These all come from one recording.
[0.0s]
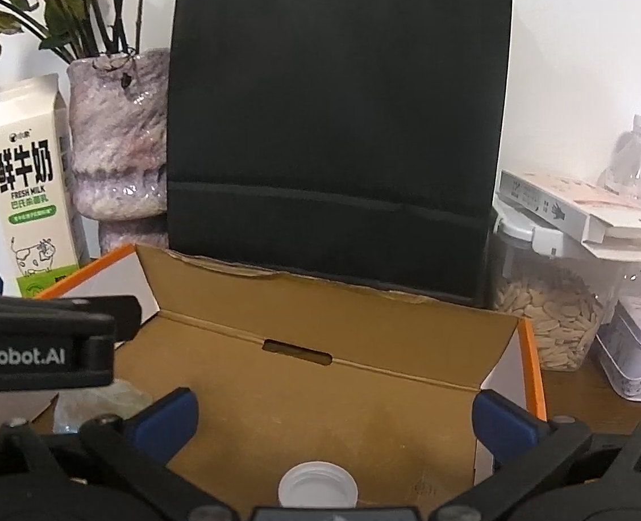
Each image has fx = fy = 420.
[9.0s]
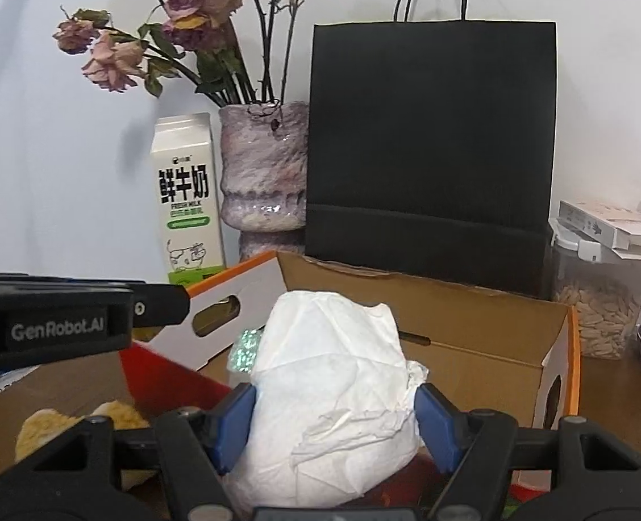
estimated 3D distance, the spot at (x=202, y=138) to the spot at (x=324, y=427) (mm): 413
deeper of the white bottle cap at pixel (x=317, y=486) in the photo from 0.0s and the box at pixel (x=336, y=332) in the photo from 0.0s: box
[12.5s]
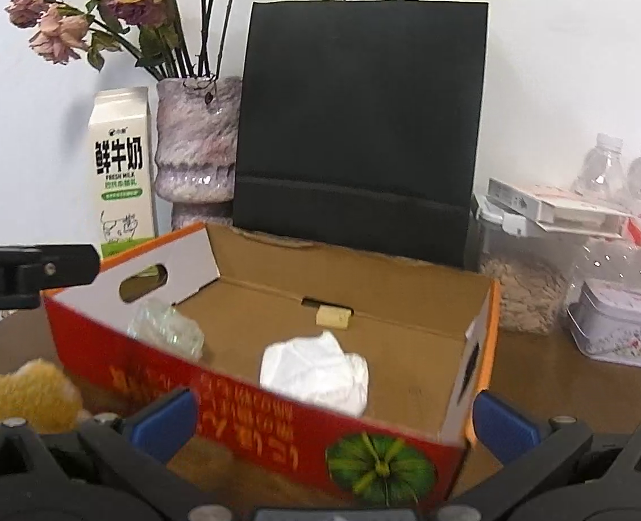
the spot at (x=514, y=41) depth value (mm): 411
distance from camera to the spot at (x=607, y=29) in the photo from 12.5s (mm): 362
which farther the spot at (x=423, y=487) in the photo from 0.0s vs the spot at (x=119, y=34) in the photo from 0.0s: spot at (x=119, y=34) in the photo from 0.0s
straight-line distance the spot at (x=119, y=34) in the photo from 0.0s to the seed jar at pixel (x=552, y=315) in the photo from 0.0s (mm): 408
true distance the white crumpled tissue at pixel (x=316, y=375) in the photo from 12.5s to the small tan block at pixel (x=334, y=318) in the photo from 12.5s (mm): 114
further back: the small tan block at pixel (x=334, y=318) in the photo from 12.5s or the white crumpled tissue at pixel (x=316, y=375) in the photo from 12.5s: small tan block
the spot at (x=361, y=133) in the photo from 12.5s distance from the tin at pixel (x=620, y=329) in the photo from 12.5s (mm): 325
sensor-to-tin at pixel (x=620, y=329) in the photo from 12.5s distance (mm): 339
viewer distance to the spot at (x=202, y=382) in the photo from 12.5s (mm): 222
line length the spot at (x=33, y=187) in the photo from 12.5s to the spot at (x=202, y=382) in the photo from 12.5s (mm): 784
